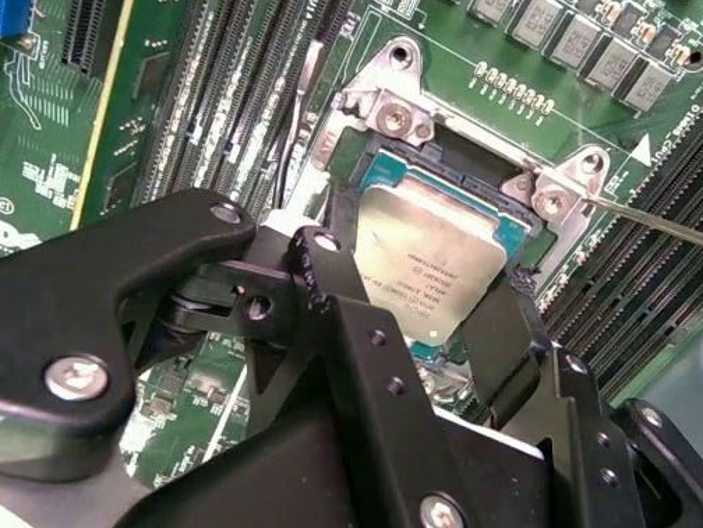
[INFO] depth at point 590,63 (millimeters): 126
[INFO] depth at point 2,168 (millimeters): 158
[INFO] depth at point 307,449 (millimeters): 69
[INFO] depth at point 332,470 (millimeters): 68
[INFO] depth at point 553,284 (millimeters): 157
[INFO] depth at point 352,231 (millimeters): 124
